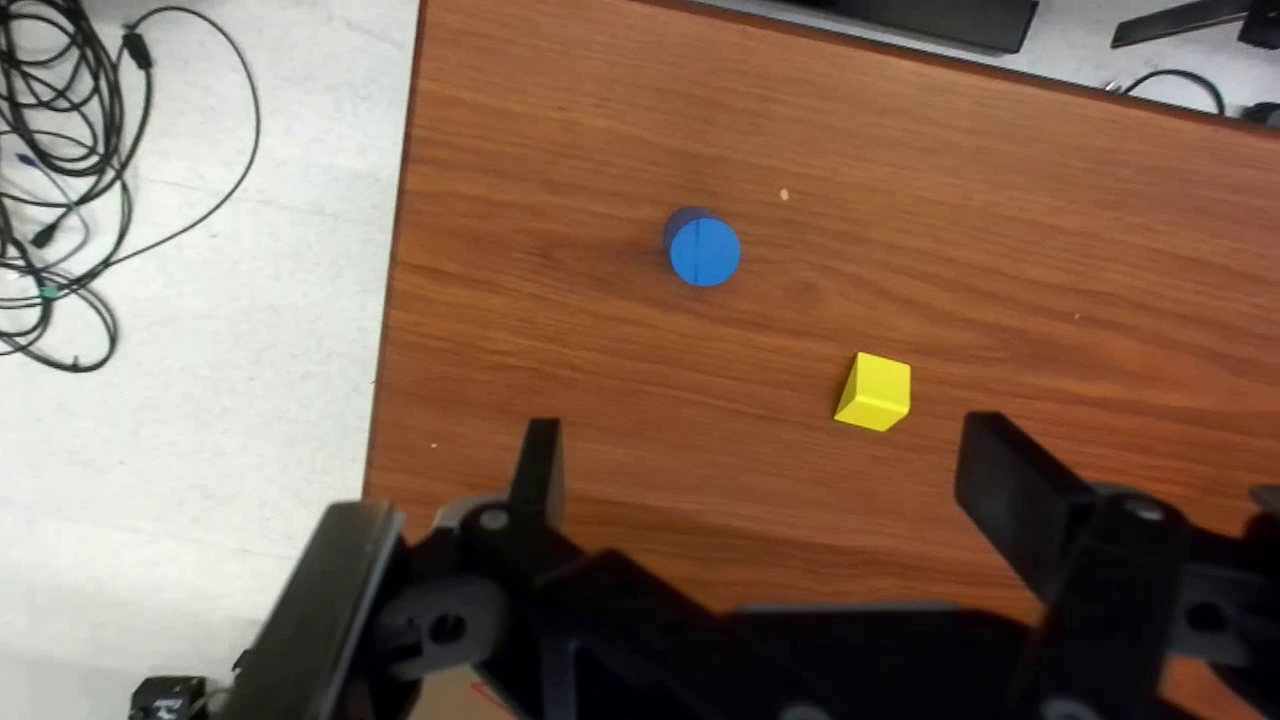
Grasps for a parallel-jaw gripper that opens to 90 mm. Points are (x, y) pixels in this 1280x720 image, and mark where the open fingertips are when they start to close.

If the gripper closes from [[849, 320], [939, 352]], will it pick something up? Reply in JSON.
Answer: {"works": false, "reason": "misses"}

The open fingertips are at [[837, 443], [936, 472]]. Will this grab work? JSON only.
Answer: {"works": false, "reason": "misses"}

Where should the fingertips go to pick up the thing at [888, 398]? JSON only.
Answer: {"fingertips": [[825, 380], [914, 407]]}

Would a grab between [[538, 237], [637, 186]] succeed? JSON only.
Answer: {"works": false, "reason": "misses"}

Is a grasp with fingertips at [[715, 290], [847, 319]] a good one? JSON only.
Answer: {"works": false, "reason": "finger_hits_object"}

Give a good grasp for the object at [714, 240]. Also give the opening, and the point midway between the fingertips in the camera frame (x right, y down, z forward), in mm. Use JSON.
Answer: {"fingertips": [[649, 264], [751, 218]], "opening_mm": 52, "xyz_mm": [28, -56, 344]}

